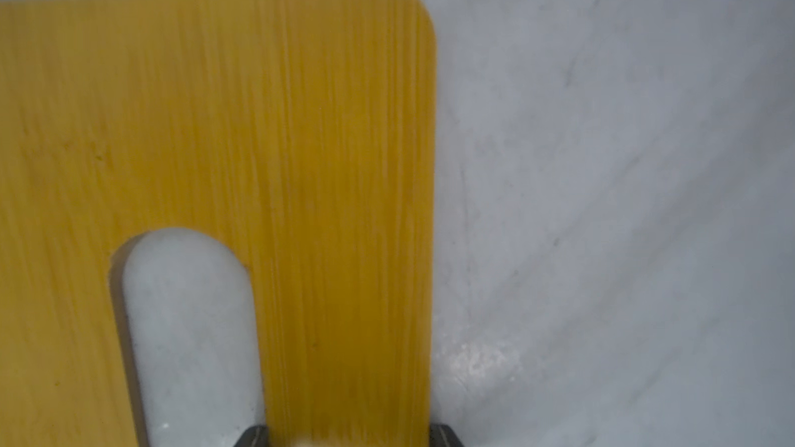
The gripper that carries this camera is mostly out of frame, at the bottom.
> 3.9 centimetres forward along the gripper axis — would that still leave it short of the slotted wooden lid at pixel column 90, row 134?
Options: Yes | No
No
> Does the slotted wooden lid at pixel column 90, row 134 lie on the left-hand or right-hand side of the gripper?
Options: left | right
left
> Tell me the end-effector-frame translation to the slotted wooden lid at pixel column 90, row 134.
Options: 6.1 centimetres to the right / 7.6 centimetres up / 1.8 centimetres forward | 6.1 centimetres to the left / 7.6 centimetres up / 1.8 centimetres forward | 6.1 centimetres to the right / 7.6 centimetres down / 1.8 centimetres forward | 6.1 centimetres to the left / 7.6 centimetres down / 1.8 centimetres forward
6.1 centimetres to the left / 7.6 centimetres up / 1.8 centimetres forward
